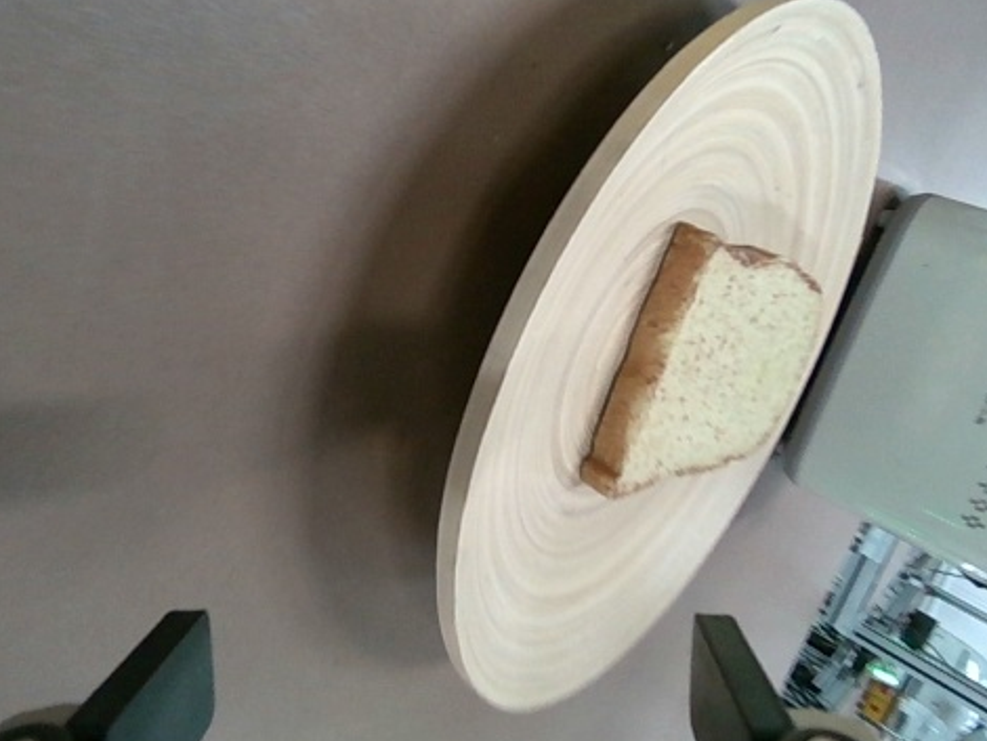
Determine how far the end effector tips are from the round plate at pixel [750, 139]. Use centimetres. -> approximately 23.6 cm
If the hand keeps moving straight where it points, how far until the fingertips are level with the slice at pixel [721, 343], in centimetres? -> approximately 18.1 cm
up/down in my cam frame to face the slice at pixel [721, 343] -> up
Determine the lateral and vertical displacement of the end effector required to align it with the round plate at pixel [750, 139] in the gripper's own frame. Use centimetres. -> right 10.7 cm, up 13.2 cm
